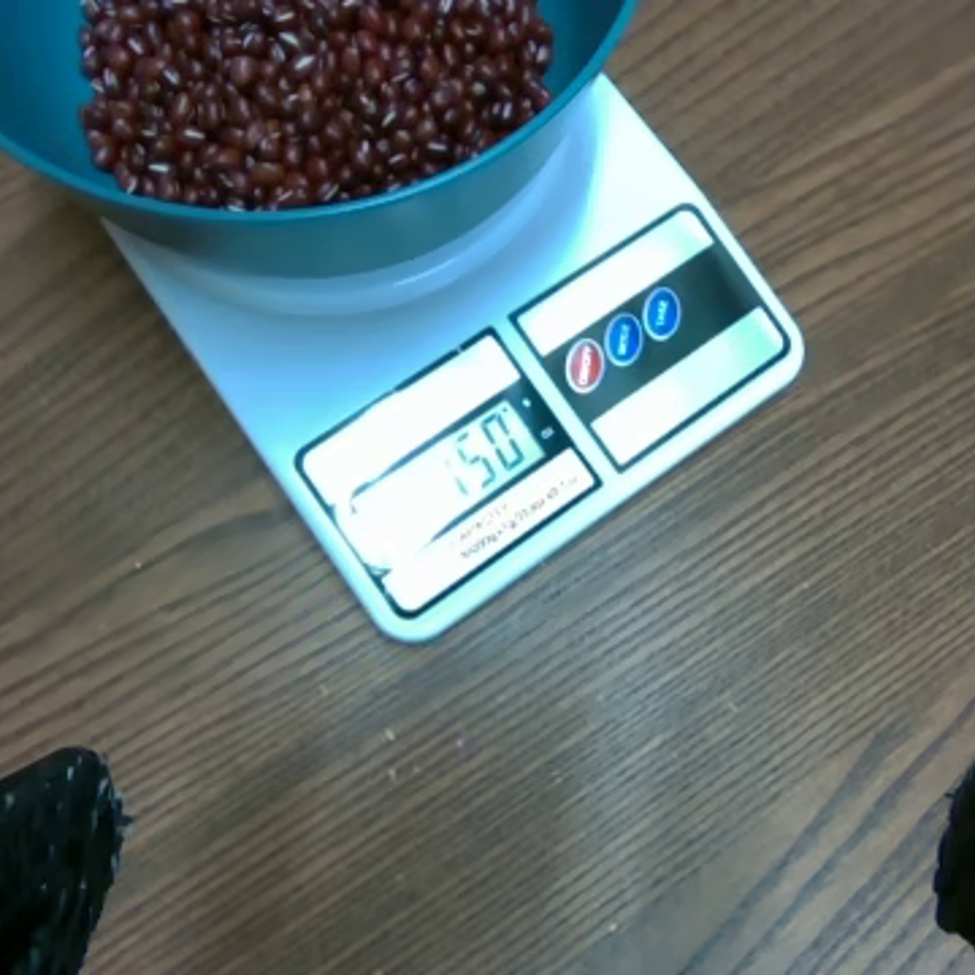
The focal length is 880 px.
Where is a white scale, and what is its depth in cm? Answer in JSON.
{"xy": [475, 388], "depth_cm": 24.9}
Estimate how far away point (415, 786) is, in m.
0.242
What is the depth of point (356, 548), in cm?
23.9
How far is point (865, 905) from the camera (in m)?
0.244
